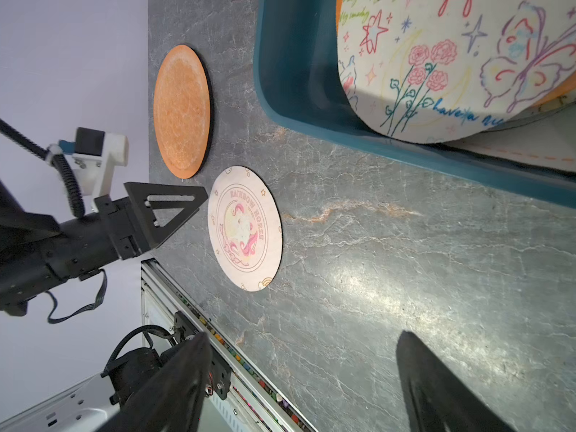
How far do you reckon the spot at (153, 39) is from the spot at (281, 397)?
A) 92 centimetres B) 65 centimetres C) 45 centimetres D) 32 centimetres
B
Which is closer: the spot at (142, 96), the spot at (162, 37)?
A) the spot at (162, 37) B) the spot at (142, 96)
A
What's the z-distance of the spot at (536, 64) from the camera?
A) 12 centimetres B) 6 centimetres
A
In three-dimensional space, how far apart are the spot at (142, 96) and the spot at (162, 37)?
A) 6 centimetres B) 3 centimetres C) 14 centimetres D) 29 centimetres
C
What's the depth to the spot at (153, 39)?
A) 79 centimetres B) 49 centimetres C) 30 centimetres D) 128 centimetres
B
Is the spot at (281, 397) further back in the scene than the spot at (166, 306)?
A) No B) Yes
A
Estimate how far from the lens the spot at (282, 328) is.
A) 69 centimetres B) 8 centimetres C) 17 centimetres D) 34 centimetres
D
